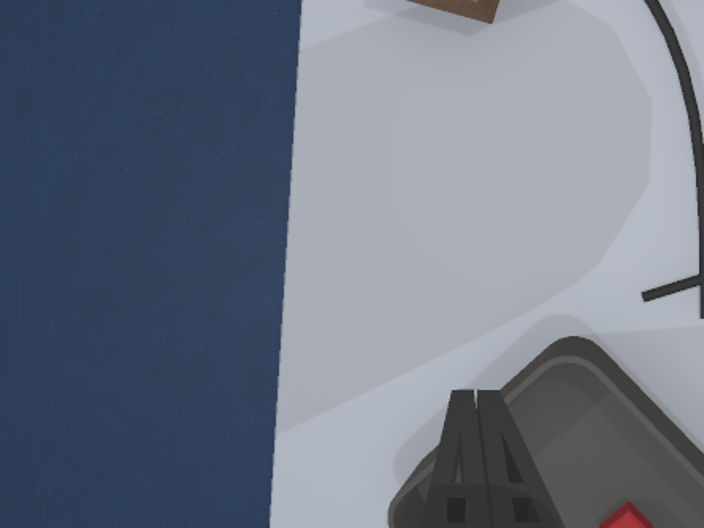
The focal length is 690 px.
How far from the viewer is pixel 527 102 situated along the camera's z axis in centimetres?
36.2

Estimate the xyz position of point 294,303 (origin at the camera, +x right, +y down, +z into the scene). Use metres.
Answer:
(-0.033, 0.024, 0.421)

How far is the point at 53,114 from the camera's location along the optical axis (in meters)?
1.526

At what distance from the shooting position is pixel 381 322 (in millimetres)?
402

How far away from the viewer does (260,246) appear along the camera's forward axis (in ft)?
4.530

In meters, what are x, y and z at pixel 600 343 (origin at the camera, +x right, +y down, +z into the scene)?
(0.133, 0.042, 0.359)

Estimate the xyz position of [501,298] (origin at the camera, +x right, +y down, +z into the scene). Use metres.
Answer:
(0.083, 0.019, 0.376)

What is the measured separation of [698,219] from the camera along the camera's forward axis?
33.3 centimetres

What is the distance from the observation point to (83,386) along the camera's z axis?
1.563m

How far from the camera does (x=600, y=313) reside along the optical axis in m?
0.357

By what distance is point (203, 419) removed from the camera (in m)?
1.462

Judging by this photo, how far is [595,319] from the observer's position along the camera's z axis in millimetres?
358
